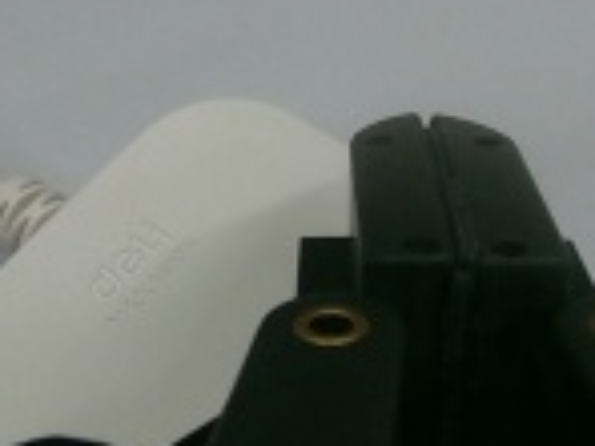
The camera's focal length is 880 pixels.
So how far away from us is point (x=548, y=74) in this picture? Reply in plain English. It's roughly 17.7 centimetres from the lens.
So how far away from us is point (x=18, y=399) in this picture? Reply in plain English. It's roughly 11.5 centimetres from the lens.
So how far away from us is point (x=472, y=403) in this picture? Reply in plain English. It's roughly 8.5 centimetres from the lens.
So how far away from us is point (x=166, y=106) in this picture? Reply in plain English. It's roughly 17.9 centimetres from the lens.
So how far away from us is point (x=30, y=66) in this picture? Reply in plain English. It's roughly 18.7 centimetres from the lens.
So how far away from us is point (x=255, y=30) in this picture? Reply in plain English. It's roughly 18.9 centimetres from the lens.
